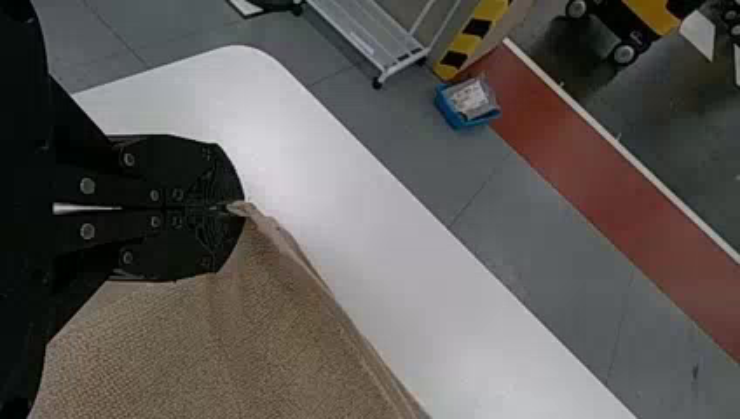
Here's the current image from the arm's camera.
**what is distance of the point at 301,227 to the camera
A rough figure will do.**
29 cm

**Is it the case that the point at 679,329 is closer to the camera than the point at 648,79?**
yes

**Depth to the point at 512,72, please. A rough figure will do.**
234 cm

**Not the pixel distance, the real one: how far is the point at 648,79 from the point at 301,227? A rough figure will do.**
419 cm

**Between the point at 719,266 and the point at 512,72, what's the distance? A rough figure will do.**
167 cm

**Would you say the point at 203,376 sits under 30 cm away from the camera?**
yes

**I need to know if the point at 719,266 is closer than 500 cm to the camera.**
yes

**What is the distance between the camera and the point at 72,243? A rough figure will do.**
10 cm

